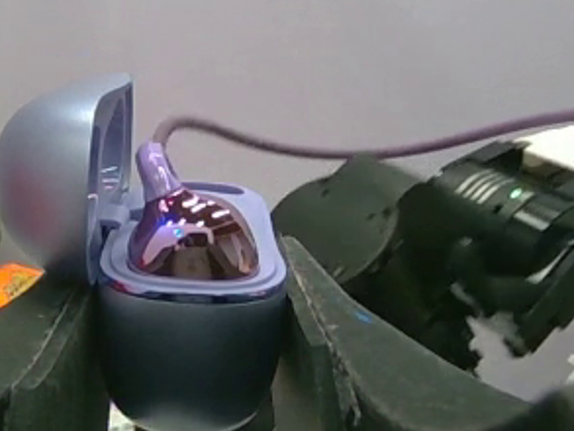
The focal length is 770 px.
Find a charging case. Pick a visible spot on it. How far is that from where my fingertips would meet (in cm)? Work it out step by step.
Where the fingertips would meet: pixel (193, 251), depth ≈ 14.9 cm
Charging case: pixel (191, 347), depth ≈ 10.1 cm
Ahead = object depth - fingertip depth = 10.1 - 14.9 = -4.8 cm
Right of the fingertips ≈ 0.0 cm
Down from the fingertips ≈ 0.7 cm
Distance = sqrt(ahead^2 + right^2 + down^2) = sqrt((-4.8)^2 + 0.0^2 + 0.7^2) = 4.9 cm
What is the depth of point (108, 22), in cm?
89.3
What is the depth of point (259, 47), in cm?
82.7
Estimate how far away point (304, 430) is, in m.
0.10
